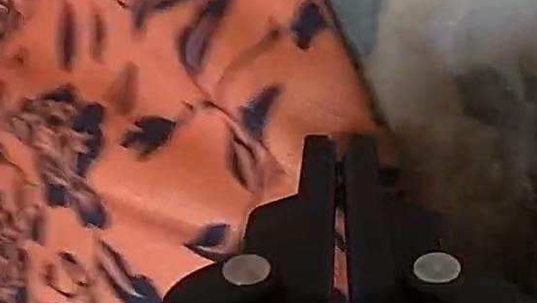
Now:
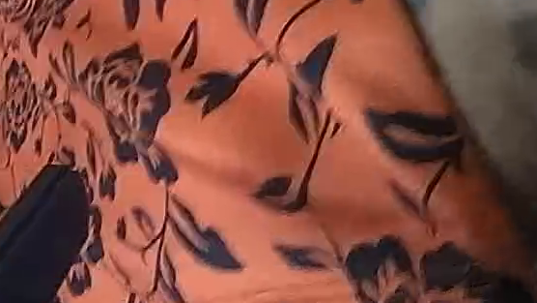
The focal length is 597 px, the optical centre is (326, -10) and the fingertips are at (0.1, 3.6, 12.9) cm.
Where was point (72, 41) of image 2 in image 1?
[5, 78]
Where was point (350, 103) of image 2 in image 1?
[291, 152]
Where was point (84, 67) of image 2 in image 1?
[16, 106]
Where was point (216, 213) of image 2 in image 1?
[148, 260]
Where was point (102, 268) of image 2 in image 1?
out of view
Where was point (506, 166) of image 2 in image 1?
[450, 219]
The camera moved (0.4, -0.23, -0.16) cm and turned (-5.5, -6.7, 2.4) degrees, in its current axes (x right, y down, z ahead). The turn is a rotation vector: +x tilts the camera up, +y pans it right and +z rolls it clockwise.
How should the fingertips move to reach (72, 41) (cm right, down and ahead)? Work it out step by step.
Match in image 1: (5, 78)
Lens distortion: too large to triangulate
Depth by eye: about 29.4 cm
Right of the camera: about -13.4 cm
Down from the camera: about 2.7 cm
Offset = (right, down, depth) - fingertips = (-13.4, 2.7, 29.4) - (0.1, 3.6, 12.9) = (-13.5, -0.9, 16.5) cm
If I closed now, would that point be between the fingertips? no
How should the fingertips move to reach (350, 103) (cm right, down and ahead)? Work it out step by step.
Match in image 1: (291, 152)
Lens distortion: small
Without the rotation = (291, 152) rotated by (5.5, 6.7, -2.4) degrees = (366, 92)
Shift in x = 366 - 350 = 16 px
Pixels from centre = 366 - 326 = 40 px
Depth = (focal length * move right - pixels from centre * move ahead) / shift = (597 * 0.4 - 40 * (-0.16)) / 16 = (238.8 - (-6.4)) / 16 = 245.2 / 16 = 15.3 cm
Right of the camera = (x - centre x) * depth / focal length = (350 - 326) * 15.3 / 597 = 0.6 cm
Down from the camera = (y - centre y) * depth / focal length = (103 - (-10)) * 15.3 / 597 = 2.9 cm
Offset = (right, down, depth) - fingertips = (0.6, 2.9, 15.3) - (0.1, 3.6, 12.9) = (0.5, -0.7, 2.4) cm
If I closed now, would that point be between the fingertips? no
